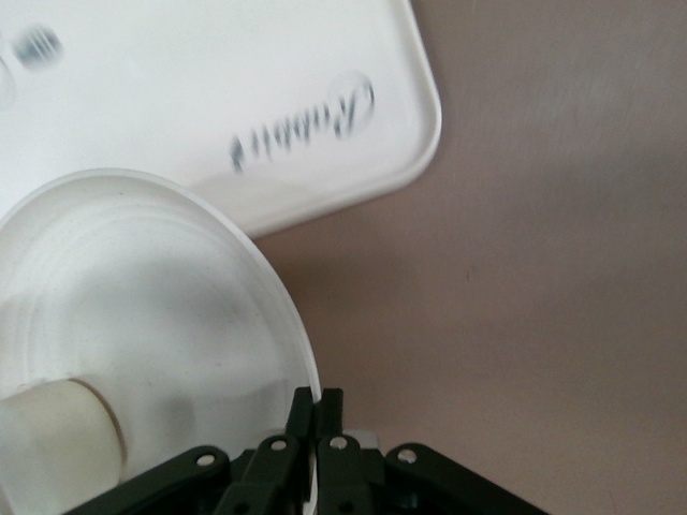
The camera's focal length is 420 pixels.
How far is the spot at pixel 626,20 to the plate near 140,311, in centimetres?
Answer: 27.2 cm.
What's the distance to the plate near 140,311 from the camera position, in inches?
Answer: 7.6 in.
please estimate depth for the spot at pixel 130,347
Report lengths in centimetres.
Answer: 19.8 cm.
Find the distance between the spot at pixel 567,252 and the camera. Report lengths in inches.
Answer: 8.7 in.
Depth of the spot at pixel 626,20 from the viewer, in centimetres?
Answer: 20.0 cm.
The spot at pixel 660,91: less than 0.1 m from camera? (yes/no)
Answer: No.
